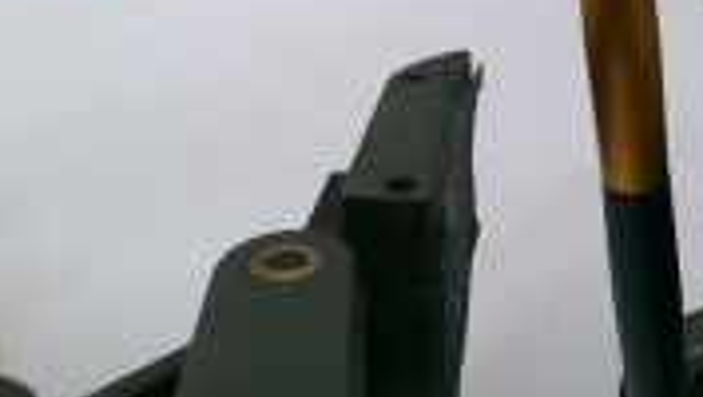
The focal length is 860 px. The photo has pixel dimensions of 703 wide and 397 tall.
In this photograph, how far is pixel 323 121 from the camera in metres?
0.351

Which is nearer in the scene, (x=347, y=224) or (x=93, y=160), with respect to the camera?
(x=347, y=224)

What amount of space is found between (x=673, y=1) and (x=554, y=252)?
266mm

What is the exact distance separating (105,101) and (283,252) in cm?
28.7

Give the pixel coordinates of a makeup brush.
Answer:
(613, 29)

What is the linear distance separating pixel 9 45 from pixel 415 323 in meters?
0.329

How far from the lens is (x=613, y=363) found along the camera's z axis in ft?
0.871

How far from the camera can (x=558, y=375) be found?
0.261 metres

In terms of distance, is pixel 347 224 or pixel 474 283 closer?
pixel 347 224

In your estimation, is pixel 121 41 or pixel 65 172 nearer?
pixel 65 172

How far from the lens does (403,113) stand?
89 millimetres

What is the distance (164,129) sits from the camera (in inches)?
13.24

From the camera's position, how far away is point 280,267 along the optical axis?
2.96 inches

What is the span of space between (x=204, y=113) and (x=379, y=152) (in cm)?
27.3

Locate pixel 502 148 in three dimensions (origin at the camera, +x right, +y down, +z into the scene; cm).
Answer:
(6.2, -2.0, 35.0)

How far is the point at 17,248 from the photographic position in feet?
0.921

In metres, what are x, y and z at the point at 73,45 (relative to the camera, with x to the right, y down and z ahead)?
(-0.111, -0.063, 0.373)

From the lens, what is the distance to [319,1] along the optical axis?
0.433m
